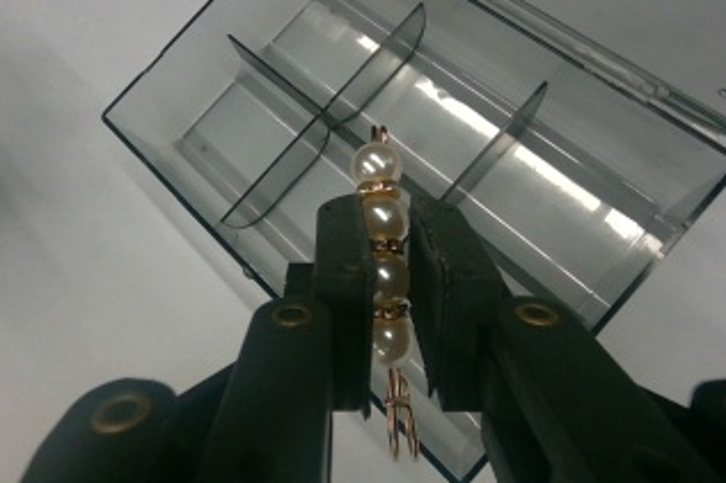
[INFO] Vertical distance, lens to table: 194 millimeters
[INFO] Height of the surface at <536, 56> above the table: 20 millimeters
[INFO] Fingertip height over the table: 86 millimeters
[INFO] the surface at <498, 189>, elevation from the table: 0 millimeters
